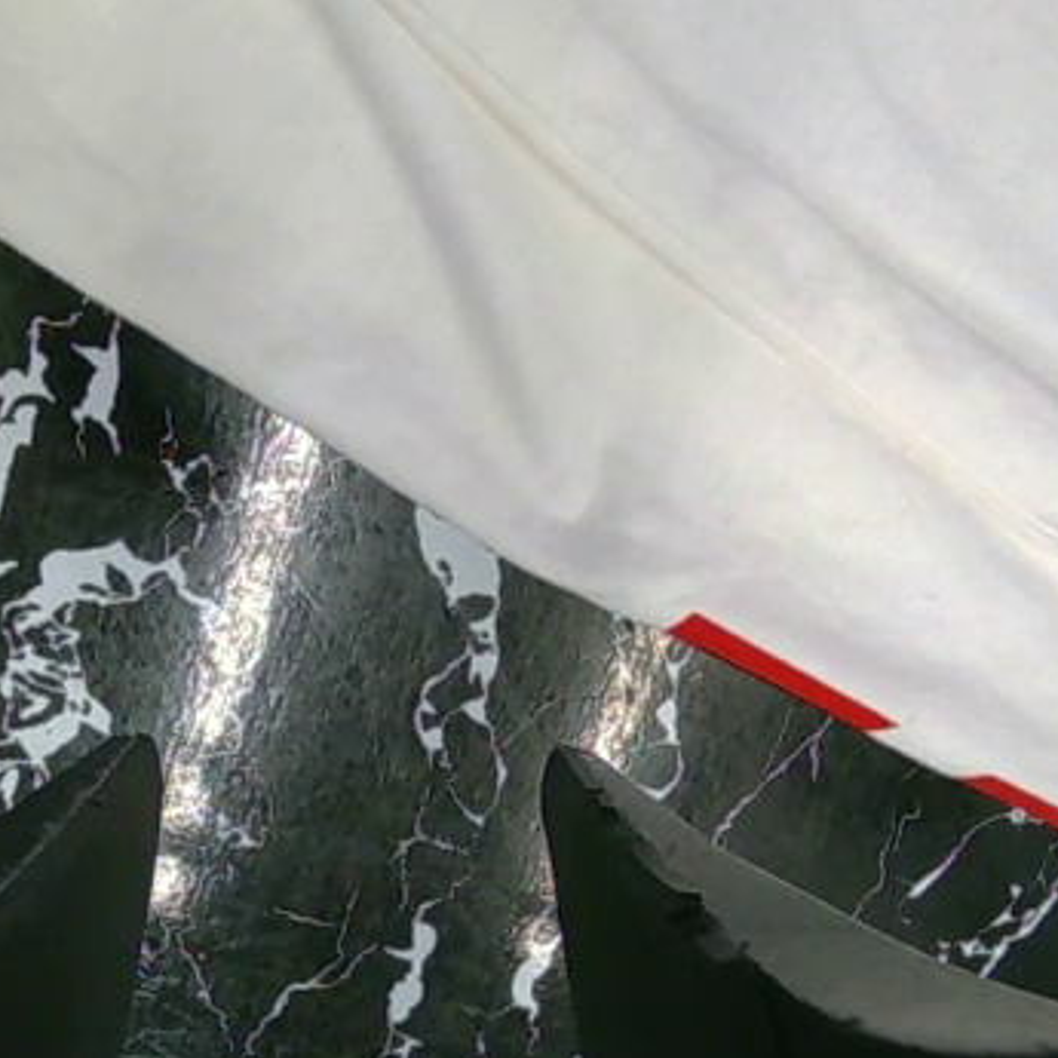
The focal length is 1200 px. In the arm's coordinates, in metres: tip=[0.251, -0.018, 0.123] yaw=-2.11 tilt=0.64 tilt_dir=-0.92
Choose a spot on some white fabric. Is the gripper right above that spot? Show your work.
White fabric: pixel (829, 259)
Spot straight below the gripper: (213, 566)
Error right in the picture ≈ 0.138 m
Error up in the picture ≈ 0.066 m
Picture right, in the arm's axes = (cos(yaw), sin(yaw)) = (cos(-2.11), sin(-2.11)) = (-0.513, -0.858)
Picture up, in the arm's axes = (-sin(yaw), cos(yaw)) = (0.858, -0.513)
Move = error right · picture right + error up · picture up = 0.138 · (-0.513, -0.858) + 0.066 · (0.858, -0.513) = (-0.014, -0.152) m
Target = tip + move = (0.251, -0.018) + (-0.014, -0.152) = (0.237, -0.170) m
Length of the move = √((-0.014)² + (-0.152)²) = 0.153 m
Lined up (within 0.02 m)? 0.153 ≥ 0.02, so no
